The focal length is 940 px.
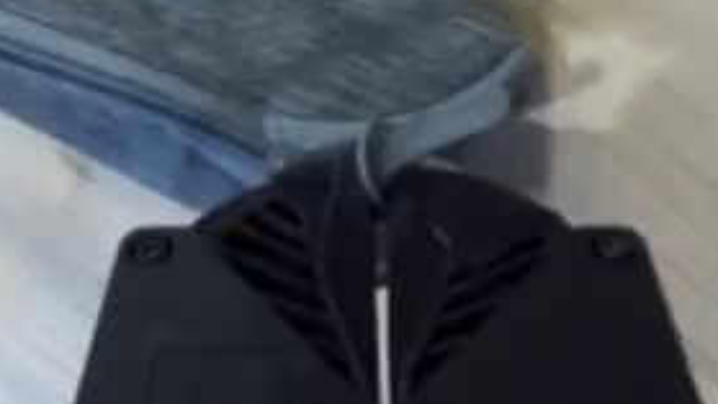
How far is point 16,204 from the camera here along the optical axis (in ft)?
1.05

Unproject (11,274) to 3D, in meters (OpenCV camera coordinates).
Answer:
(-0.119, 0.024, 0.328)

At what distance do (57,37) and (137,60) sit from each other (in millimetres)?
18

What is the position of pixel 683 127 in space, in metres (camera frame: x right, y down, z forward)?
(0.092, -0.021, 0.265)

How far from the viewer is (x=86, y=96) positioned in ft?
0.71

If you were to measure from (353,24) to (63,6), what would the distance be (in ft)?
0.23

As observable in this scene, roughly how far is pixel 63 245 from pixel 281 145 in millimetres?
133

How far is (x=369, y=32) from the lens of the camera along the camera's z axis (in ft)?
0.75

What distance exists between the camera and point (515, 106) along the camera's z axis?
0.899ft

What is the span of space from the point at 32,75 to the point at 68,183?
10.2 centimetres

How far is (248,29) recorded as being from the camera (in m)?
0.22

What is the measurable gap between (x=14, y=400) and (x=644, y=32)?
9.64 inches

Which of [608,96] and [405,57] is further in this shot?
[608,96]

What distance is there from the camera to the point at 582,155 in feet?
0.90

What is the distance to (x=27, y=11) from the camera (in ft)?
0.70

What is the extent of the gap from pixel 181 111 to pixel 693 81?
0.14 meters

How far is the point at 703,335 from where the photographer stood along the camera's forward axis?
0.28 metres

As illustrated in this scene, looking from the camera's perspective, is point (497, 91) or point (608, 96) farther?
point (608, 96)

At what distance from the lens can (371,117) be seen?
0.22 metres

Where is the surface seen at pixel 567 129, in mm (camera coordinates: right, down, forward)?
(61, -21, 273)
